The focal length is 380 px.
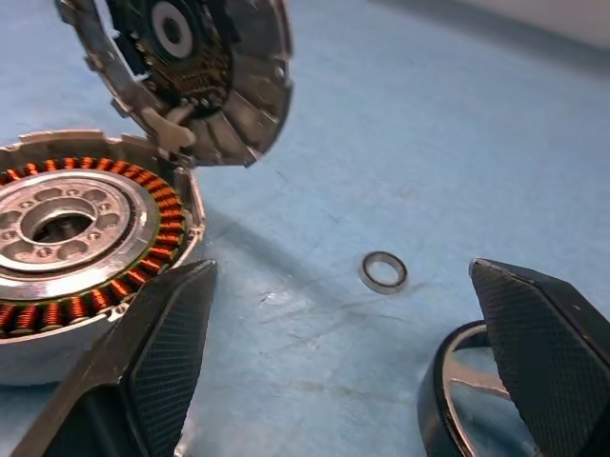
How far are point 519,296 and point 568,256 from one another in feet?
0.496

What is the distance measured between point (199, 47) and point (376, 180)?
12.7 centimetres

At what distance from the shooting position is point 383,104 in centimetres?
28.2

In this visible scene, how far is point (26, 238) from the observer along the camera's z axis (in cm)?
12.2

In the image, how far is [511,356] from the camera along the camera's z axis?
8.4cm

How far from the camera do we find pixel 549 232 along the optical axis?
0.211 meters

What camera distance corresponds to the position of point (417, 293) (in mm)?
164

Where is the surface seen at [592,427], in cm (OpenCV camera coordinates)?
(4.9, 3.3, 6.3)

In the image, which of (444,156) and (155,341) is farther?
(444,156)

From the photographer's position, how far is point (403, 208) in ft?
0.660

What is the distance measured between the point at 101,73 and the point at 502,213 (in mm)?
212

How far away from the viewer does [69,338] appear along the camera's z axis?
0.103m

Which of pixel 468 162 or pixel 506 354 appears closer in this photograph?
pixel 506 354

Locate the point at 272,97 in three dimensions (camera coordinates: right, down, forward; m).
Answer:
(-0.008, -0.039, 0.111)

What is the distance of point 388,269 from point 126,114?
12.9 centimetres

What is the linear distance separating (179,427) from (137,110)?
0.388ft

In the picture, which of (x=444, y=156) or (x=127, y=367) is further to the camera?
(x=444, y=156)

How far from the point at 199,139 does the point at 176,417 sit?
9.4cm

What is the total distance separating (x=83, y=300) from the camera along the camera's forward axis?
4.40 inches

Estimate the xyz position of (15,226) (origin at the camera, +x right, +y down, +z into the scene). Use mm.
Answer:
(-95, -1, 123)

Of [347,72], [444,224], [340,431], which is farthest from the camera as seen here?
[347,72]

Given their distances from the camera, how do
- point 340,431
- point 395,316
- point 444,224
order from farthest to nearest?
1. point 444,224
2. point 395,316
3. point 340,431

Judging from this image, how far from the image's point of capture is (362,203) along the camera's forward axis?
0.198m
